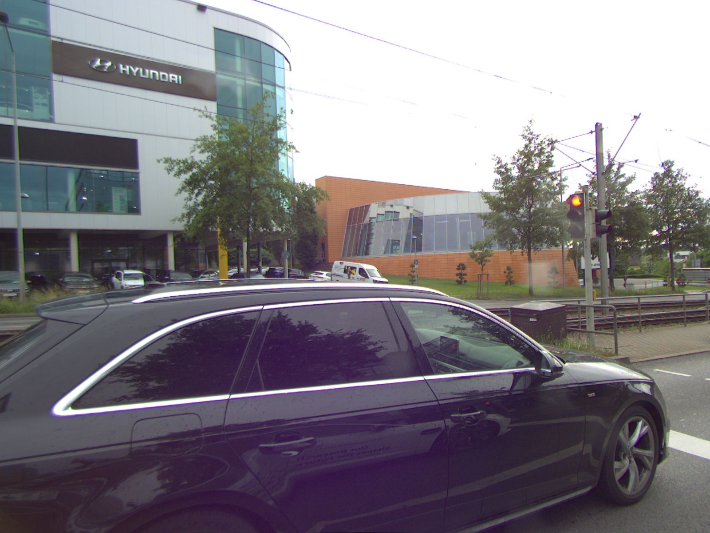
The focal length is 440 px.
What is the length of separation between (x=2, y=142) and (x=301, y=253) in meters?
37.1

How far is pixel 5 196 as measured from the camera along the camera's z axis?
91.0 feet

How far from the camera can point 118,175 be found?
3083 cm

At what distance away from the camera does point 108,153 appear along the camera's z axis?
99.8ft

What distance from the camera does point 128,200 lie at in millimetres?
31198

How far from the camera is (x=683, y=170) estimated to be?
47.2 m

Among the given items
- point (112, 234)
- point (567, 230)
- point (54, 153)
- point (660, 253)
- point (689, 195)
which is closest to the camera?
point (567, 230)

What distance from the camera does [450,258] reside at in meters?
52.9

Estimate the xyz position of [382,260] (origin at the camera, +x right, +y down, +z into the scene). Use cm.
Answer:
(357, -75, 5686)

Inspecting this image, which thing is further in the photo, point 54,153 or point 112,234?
point 112,234

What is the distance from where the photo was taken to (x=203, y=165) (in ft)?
78.1

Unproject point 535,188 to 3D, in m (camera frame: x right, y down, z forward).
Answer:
(14.88, -6.14, 35.70)

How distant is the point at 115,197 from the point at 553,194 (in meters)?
33.5

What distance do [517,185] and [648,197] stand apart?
24381 millimetres

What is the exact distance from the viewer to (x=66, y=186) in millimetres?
29393

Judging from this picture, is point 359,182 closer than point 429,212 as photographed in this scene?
No

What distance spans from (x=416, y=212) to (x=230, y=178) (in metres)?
34.9

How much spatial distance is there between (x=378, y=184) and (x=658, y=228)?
124 ft

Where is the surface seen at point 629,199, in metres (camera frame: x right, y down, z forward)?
(26.31, -6.14, 41.26)

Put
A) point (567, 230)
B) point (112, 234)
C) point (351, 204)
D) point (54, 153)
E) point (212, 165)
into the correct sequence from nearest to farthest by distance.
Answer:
1. point (567, 230)
2. point (212, 165)
3. point (54, 153)
4. point (112, 234)
5. point (351, 204)

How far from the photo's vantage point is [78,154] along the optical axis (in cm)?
2953

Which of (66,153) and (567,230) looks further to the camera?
(66,153)

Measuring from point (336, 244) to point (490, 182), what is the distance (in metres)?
29.3
